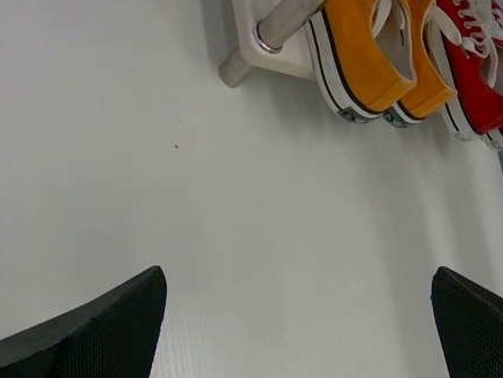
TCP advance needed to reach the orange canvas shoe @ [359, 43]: 0.265 m
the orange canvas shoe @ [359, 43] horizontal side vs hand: right
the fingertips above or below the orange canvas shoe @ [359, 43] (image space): below
